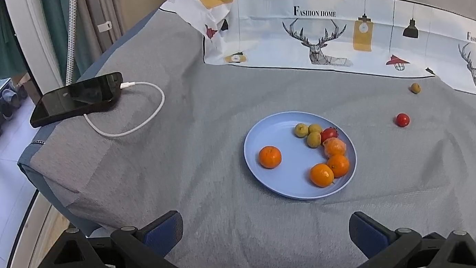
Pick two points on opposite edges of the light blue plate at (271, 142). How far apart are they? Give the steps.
True size ≈ 19.7 cm
Opposite edges: (243, 148), (357, 163)
Apparent size = √((357 - 243)² + (163 - 148)²) = 115 px
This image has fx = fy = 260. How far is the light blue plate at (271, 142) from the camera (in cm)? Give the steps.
Distance = focal length × true size / apparent size = 260 × 19.7 / 115 = 44.5 cm
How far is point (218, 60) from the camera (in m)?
0.646
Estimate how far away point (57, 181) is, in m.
0.218
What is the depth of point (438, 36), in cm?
63.9
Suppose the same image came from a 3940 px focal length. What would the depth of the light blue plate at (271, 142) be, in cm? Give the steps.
Distance = focal length × true size / apparent size = 3940 × 19.7 / 115 = 674.9 cm
